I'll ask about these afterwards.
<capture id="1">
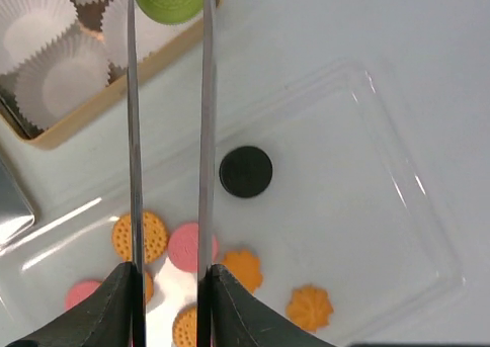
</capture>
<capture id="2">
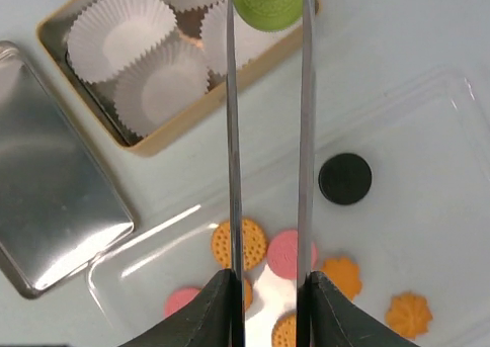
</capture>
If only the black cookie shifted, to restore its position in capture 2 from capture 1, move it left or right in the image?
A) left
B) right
B
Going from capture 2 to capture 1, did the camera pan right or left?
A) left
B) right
B
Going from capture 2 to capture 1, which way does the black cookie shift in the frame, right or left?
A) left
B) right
A
